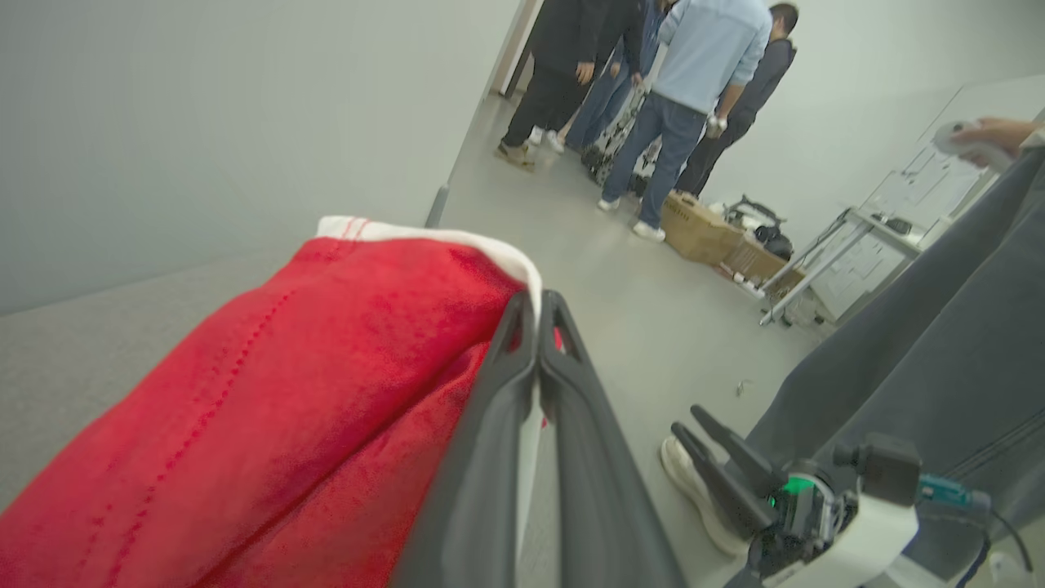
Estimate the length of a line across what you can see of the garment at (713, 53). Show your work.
Real size ~ 50.0 cm
Opposite edges: (669, 48), (759, 59)
Size in the image = sqrt((759 - 669)**2 + (59 - 48)**2) = 91 px
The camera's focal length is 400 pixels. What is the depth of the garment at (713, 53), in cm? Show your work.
Depth = focal length * real size / size in the image = 400 * 50.0 / 91 = 219.8 cm
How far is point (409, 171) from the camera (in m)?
1.024
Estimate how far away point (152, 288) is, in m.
0.352
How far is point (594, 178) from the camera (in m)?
3.392
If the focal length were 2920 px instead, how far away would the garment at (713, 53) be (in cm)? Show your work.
Depth = focal length * real size / size in the image = 2920 * 50.0 / 91 = 1604.4 cm
